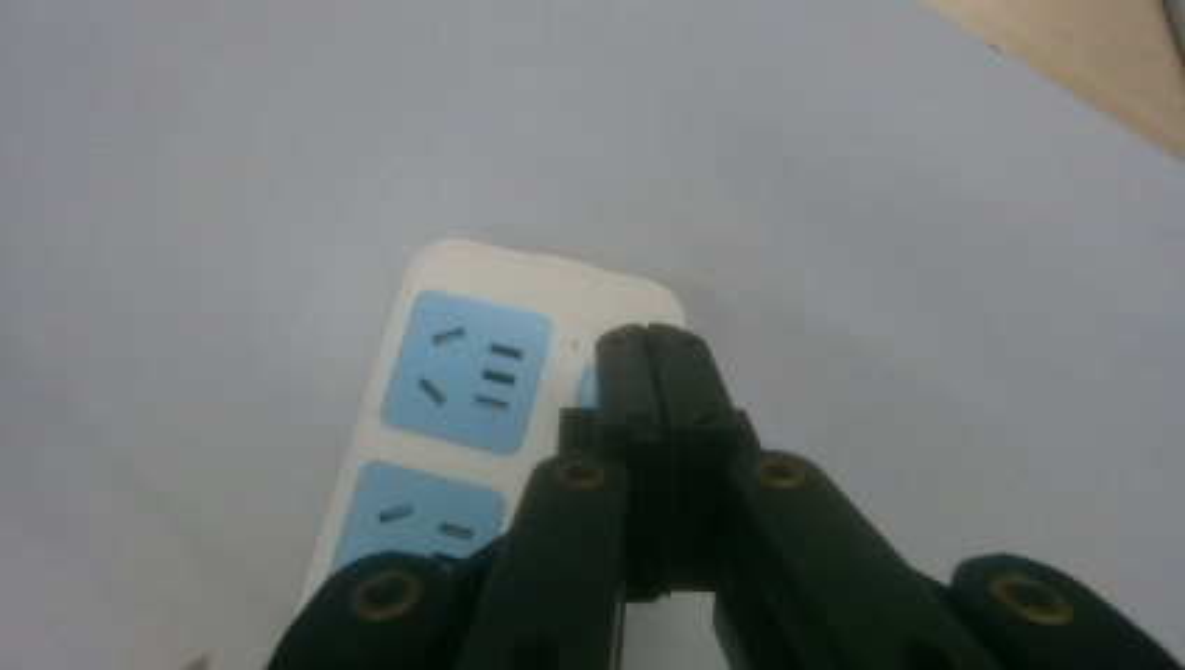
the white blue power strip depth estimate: 15 centimeters
